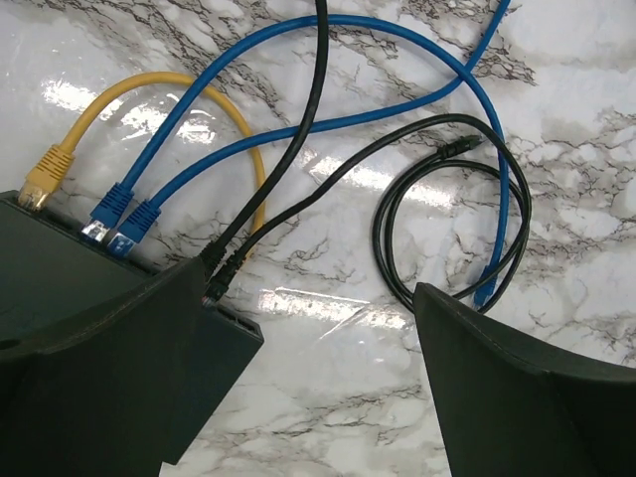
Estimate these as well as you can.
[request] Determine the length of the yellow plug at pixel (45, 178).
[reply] Around 3.5 centimeters, longest side.
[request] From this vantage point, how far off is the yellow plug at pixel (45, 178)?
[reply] Approximately 19.2 centimeters.
